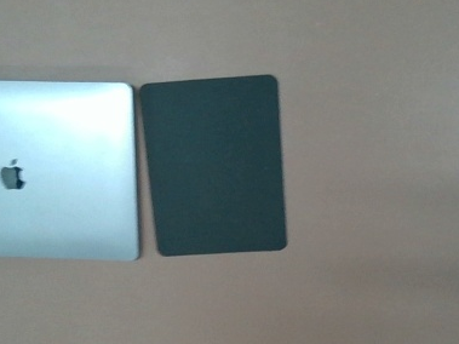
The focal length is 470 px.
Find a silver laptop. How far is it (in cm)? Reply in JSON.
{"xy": [5, 167], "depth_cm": 56.6}
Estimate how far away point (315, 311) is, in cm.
60.5
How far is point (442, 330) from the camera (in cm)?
60.7
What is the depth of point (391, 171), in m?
0.562
